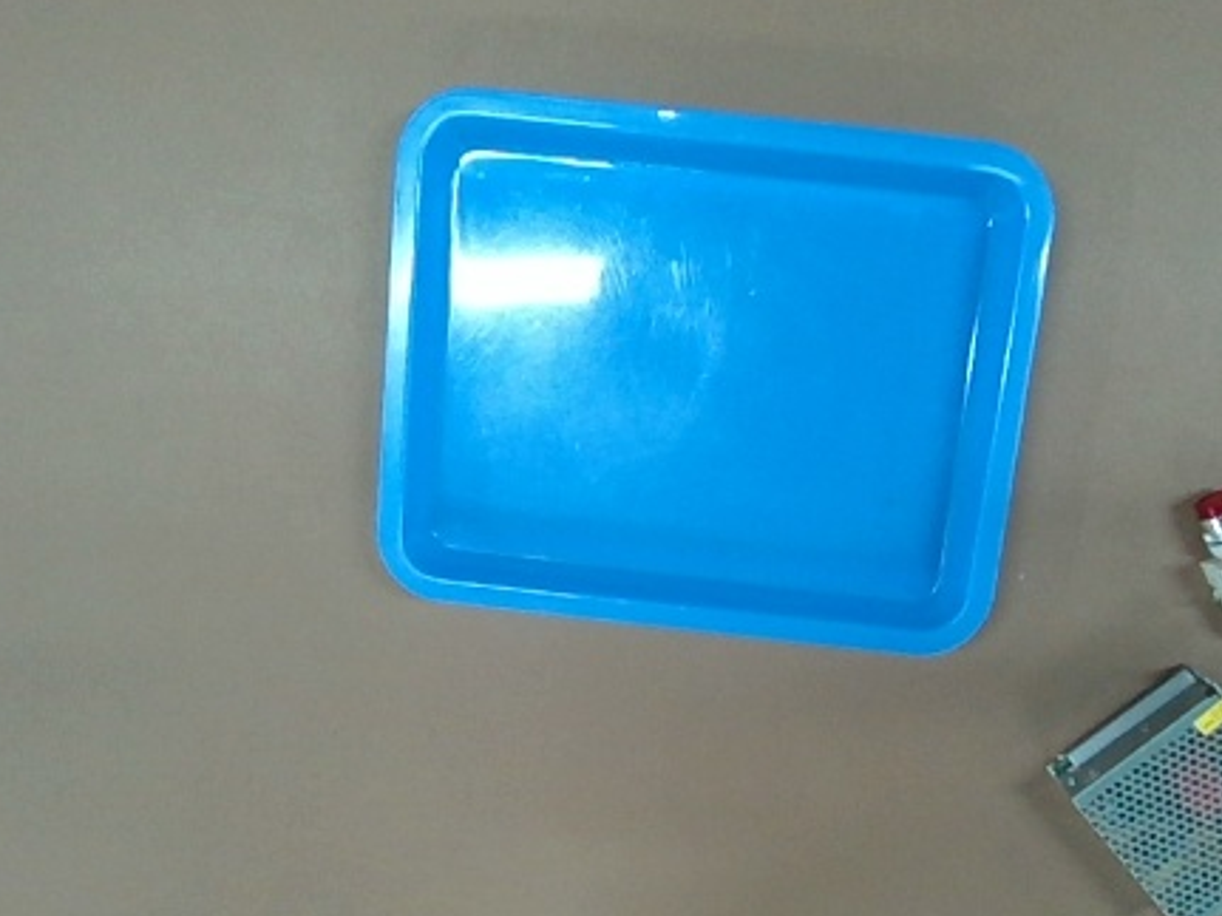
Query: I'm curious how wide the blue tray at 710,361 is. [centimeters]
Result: 32.9 centimeters
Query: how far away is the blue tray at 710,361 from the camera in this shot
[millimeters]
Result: 594 millimeters
